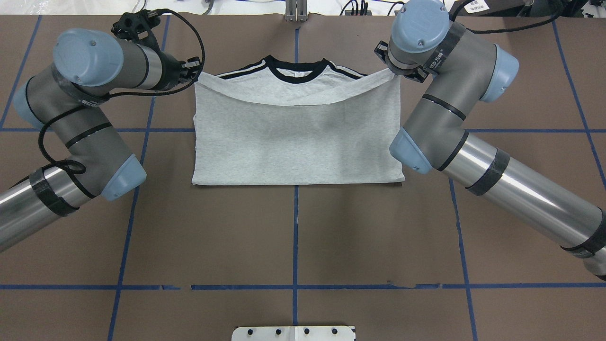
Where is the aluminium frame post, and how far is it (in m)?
(296, 10), 0.989 m
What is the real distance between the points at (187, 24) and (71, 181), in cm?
68.8
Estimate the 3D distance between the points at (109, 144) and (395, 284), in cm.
64.5
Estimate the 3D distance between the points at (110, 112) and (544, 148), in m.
1.180
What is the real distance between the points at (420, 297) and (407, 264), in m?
0.075
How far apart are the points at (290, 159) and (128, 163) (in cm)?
41.1
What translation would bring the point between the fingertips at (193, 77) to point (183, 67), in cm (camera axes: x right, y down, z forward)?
1.8, 1.2, -11.4
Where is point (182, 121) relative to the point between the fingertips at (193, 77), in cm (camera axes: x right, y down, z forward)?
-7.2, 8.4, 12.7
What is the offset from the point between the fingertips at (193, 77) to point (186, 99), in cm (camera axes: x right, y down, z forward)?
-7.3, 1.7, 15.9
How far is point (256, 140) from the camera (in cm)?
87.8
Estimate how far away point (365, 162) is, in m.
0.861
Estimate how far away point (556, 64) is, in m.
0.985
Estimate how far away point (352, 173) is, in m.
0.846
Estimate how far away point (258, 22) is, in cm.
103.0
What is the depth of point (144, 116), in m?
0.904
